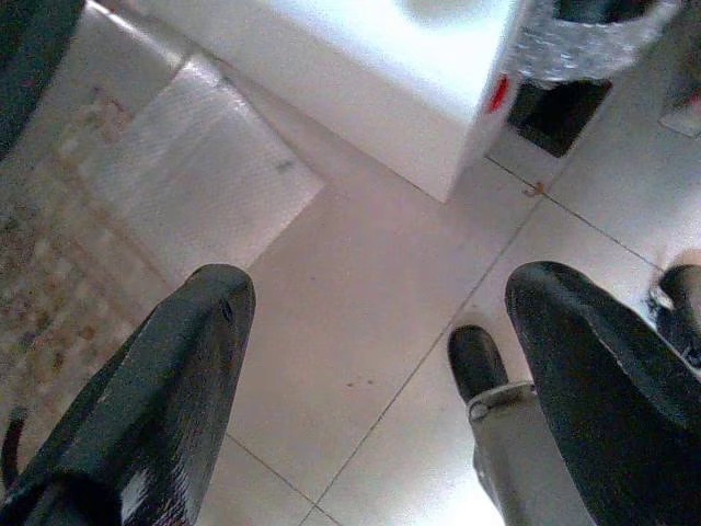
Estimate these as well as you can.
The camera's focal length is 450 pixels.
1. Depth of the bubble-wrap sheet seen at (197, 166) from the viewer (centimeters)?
The bubble-wrap sheet seen at (197, 166) appears at a camera distance of 70.6 cm.
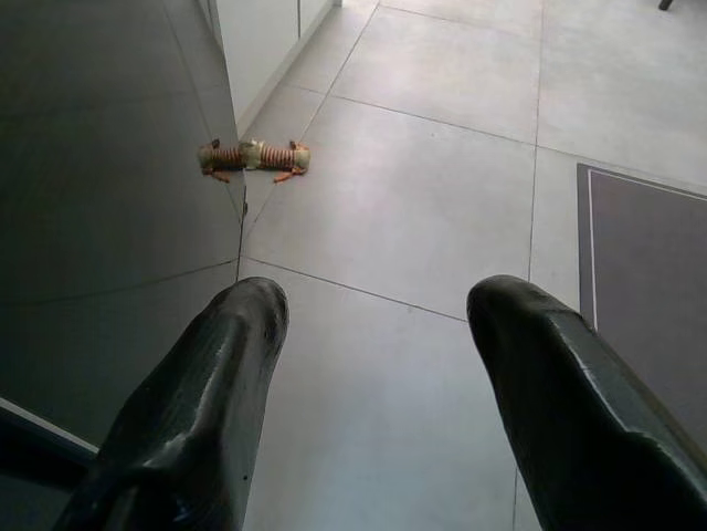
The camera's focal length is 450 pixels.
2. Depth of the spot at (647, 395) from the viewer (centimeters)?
The spot at (647, 395) appears at a camera distance of 6.2 cm.
